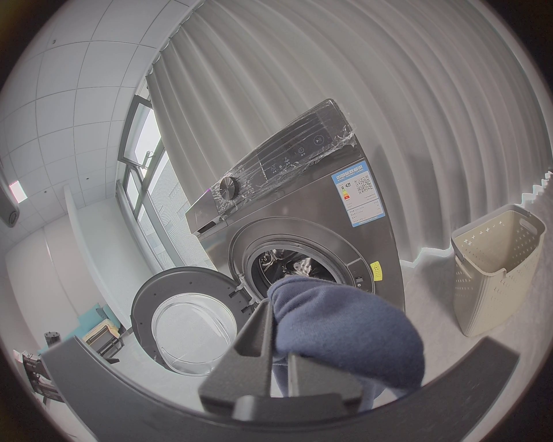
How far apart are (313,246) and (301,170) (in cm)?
17.4

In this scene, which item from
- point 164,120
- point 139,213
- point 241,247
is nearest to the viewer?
point 241,247

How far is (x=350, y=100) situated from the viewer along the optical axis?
56.2cm

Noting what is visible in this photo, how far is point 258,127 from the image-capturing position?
814mm

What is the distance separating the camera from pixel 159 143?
1532 mm

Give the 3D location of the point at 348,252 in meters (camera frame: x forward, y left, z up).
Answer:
(0.305, -0.155, -0.070)

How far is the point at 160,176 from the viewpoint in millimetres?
1817

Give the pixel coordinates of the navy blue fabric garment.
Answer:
[345, 327]

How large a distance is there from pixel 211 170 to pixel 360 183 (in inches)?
41.63

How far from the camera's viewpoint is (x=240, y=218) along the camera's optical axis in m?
0.39

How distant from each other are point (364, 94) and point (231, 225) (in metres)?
0.87

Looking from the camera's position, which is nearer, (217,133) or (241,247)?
(241,247)

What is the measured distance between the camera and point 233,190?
34.4cm

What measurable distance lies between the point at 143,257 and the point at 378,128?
437.1cm

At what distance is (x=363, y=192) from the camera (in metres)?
0.24

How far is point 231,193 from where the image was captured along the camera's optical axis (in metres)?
0.35

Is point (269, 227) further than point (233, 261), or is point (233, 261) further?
point (233, 261)

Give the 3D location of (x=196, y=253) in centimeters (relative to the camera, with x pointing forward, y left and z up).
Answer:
(207.1, 122.2, -50.2)

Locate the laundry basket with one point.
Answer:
(495, 271)
